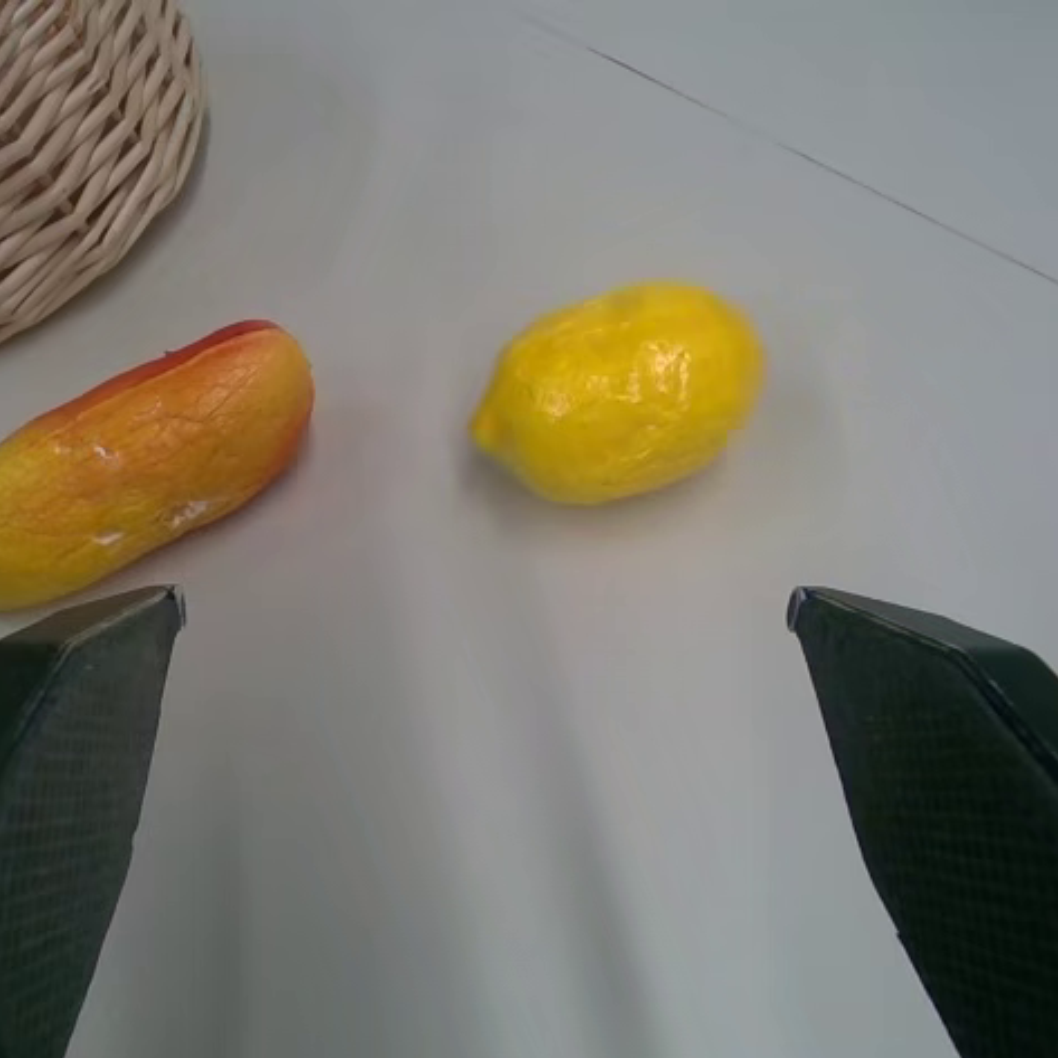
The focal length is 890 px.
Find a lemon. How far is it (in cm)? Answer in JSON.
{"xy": [620, 392], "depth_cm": 21.2}
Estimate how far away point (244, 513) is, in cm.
26.4
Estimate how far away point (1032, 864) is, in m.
0.063
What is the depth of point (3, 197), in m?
0.259
